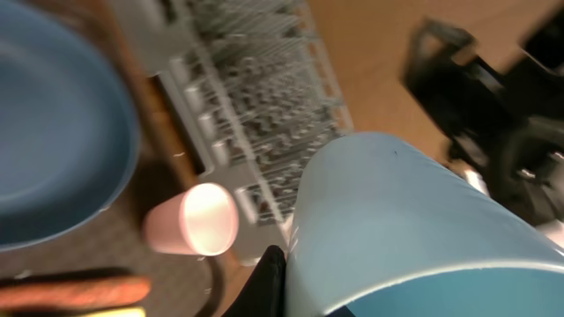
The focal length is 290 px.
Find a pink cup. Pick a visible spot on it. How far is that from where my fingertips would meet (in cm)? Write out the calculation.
Where the fingertips would meet: at (281, 260), depth ≈ 9.5 cm
Pink cup: at (192, 223), depth ≈ 28.7 cm
Ahead = object depth − fingertip depth = 28.7 − 9.5 = 19.2 cm
Right of the fingertips ≈ -9.1 cm
Down from the fingertips ≈ 3.1 cm
Distance = √(ahead² + right² + down²) = √(19.2² + (-9.1)² + 3.1²) = 21.5 cm
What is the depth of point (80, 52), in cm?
27.6
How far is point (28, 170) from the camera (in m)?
0.252
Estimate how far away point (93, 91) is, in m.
0.293
